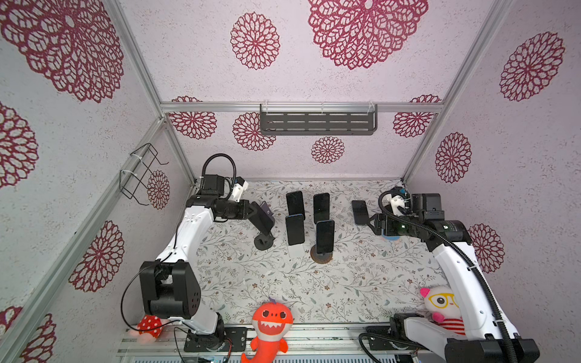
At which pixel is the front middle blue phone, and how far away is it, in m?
(295, 223), 0.880 m
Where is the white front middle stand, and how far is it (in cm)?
(297, 251), 95.8 cm
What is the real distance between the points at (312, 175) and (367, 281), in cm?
62.9
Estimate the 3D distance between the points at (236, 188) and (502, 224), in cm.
87.6
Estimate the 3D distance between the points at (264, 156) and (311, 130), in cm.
31.4
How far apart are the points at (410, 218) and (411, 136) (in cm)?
64.6
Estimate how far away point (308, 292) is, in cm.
86.1
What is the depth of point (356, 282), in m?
0.88
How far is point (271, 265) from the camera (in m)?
0.93
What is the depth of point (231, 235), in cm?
101.8
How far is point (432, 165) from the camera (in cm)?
106.9
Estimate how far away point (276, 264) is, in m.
0.93
